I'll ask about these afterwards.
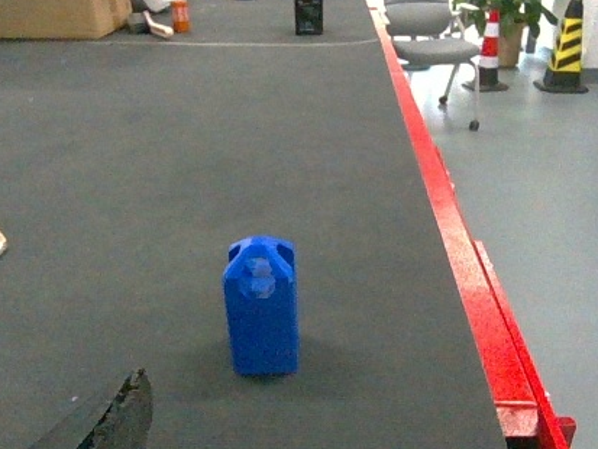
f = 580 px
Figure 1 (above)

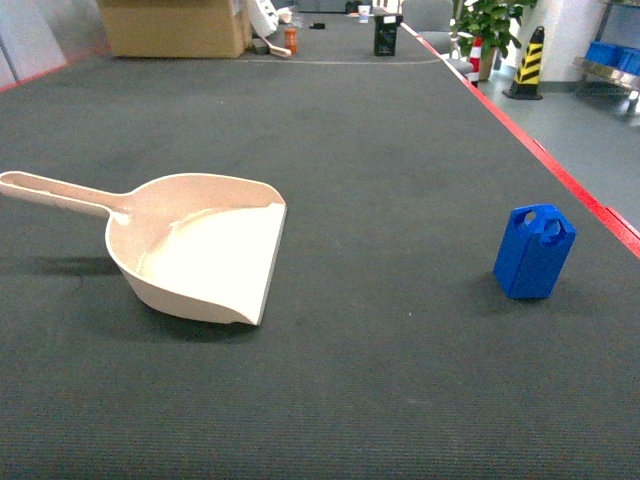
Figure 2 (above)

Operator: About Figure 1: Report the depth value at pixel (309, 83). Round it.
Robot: 44 inches
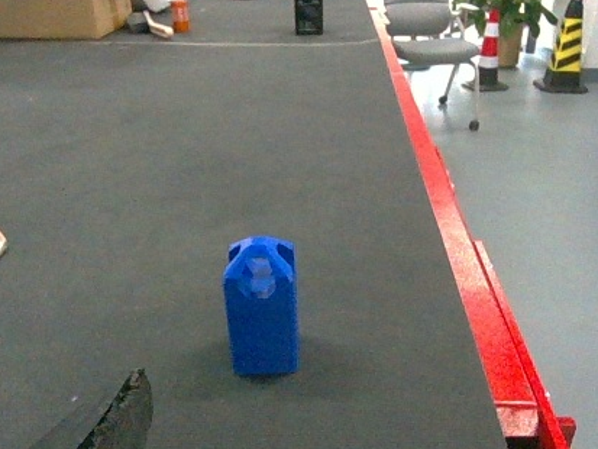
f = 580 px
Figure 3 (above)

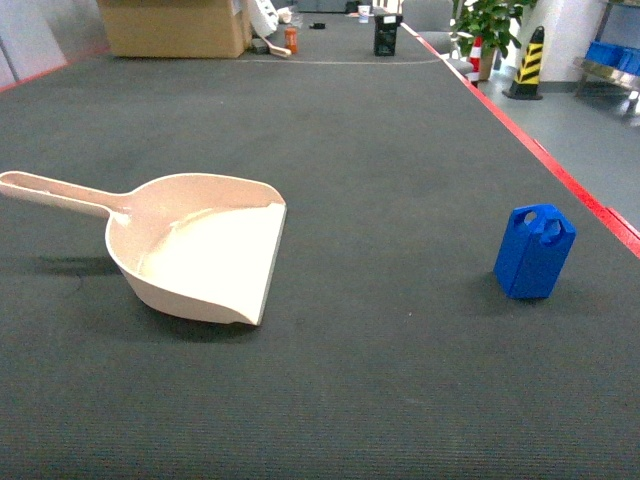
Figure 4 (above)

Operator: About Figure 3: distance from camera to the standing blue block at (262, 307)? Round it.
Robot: 15 inches
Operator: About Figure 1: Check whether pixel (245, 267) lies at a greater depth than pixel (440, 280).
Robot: no
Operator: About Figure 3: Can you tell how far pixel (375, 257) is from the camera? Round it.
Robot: 22 inches
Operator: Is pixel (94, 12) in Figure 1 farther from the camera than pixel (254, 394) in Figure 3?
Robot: yes
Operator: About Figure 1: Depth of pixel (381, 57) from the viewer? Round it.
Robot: 52 inches
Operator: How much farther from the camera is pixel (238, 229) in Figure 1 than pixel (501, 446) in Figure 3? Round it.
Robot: 11 inches
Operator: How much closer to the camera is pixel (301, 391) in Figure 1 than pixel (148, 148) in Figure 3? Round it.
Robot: 18 inches
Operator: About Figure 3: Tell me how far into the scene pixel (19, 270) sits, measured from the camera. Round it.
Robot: 22 inches
